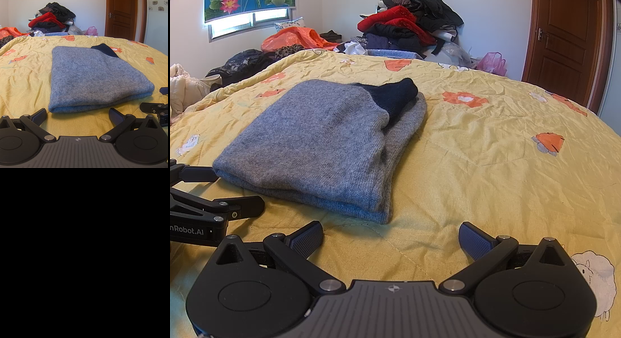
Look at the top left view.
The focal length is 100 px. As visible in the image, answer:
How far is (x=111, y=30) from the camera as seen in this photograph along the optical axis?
2.11 m

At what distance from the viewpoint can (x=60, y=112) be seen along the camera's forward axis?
0.476 feet

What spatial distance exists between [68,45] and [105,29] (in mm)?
2115

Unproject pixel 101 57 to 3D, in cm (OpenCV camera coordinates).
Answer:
(4.5, -6.7, 23.3)

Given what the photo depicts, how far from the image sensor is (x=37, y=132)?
62 mm

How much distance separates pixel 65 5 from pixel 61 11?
0.47 meters

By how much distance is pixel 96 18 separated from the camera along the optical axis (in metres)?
1.96

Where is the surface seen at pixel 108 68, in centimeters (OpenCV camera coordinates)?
(5.6, -3.4, 21.1)

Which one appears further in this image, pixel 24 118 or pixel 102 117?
pixel 102 117

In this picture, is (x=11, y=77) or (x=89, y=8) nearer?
(x=11, y=77)

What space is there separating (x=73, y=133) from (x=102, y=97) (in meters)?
0.07

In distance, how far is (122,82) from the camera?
18.0cm

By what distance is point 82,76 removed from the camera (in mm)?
179

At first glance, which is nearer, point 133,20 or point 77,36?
point 77,36

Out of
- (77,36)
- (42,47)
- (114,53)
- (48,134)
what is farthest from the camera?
(77,36)

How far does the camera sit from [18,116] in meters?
0.13

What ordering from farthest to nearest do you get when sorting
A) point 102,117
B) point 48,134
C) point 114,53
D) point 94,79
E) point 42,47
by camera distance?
1. point 42,47
2. point 114,53
3. point 94,79
4. point 102,117
5. point 48,134

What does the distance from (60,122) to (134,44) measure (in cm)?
75.0

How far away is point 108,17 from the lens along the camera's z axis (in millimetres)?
1896

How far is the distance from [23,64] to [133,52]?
1.643 ft

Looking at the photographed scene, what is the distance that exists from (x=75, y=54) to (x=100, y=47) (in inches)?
4.88

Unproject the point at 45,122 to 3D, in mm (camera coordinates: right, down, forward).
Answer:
(-57, 58, 129)

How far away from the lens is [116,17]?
74.27 inches
